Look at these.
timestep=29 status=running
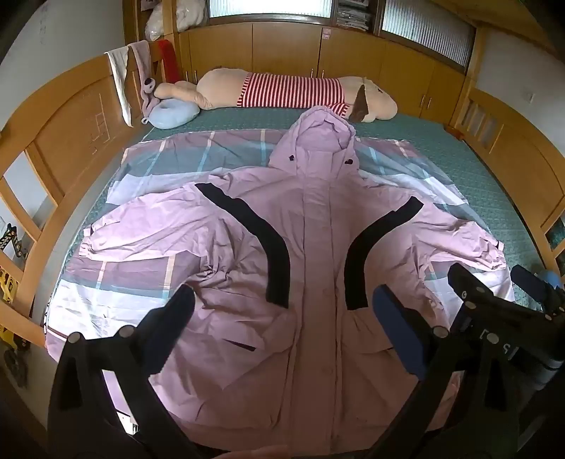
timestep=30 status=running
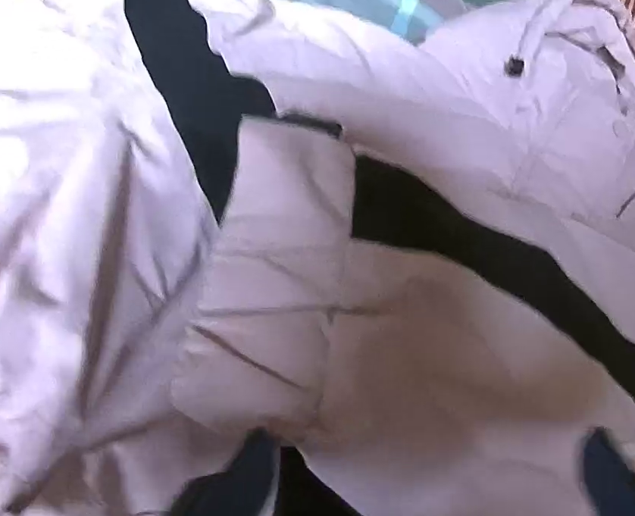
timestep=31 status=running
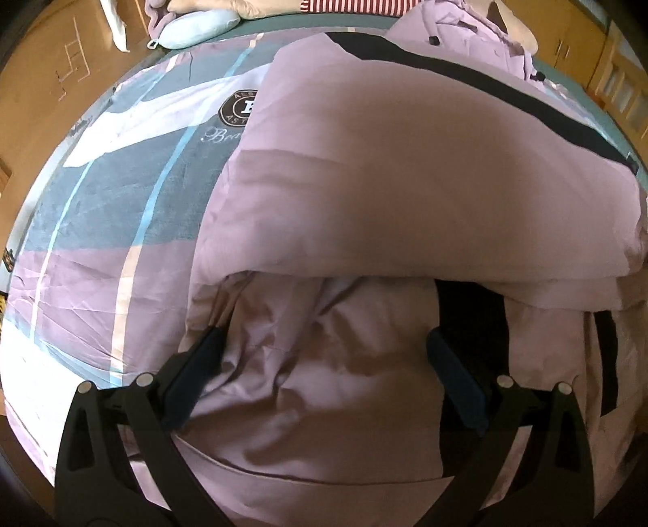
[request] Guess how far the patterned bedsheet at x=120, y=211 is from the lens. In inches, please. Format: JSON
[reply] {"estimate_in": 7.2}
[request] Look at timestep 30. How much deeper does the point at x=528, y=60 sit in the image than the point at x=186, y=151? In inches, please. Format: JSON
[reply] {"estimate_in": 4.3}
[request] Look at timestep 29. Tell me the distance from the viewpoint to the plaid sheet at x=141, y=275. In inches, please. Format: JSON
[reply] {"estimate_in": 16.3}
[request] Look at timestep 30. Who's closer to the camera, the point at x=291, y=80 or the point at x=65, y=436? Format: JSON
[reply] {"estimate": "point at x=65, y=436"}
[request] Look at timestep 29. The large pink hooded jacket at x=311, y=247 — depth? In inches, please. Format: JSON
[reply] {"estimate_in": 18.4}
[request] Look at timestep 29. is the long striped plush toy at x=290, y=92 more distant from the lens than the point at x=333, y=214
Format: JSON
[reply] {"estimate": true}
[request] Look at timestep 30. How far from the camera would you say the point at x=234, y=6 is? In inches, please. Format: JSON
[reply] {"estimate_in": 10.6}
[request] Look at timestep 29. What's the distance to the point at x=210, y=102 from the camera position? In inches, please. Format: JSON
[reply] {"estimate_in": 37.2}
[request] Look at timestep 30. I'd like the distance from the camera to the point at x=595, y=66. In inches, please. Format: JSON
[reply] {"estimate_in": 17.1}
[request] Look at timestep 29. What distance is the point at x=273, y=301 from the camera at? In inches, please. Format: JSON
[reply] {"estimate_in": 14.8}
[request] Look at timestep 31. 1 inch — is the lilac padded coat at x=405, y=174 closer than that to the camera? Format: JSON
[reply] {"estimate": false}
